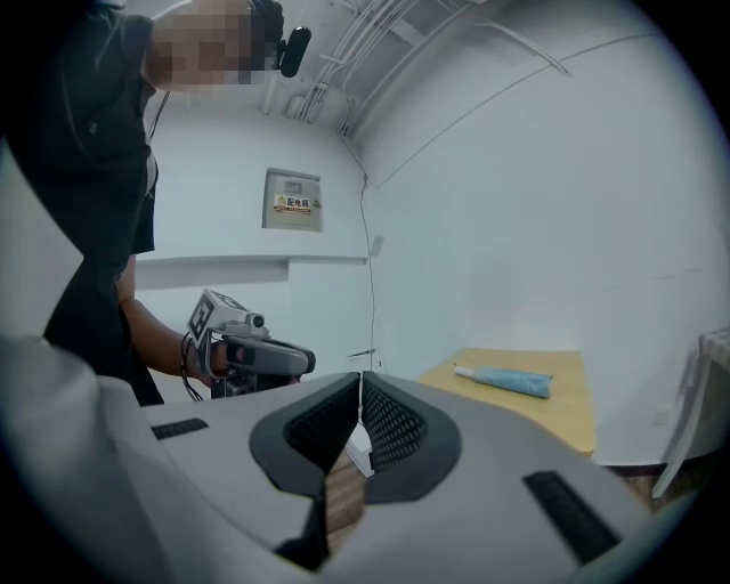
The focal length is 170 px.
(1) Say the depth of the umbrella seen at column 507, row 381.
Solution: 411mm
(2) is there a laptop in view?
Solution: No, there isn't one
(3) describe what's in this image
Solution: A fisheye view past gray and black gripper jaws shows a person in dark clothes holding a handheld device on the left, and a yellow table with a folded light-blue item on it against a white wall.
(4) depth from camera for the surface at column 286, row 275
Solution: 1228mm
(5) Am I right that the surface at column 481, row 187 is closer to the camera than the surface at column 234, row 205, or not?
Solution: Yes
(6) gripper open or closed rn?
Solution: Looks closed, tips are touching or nearly so
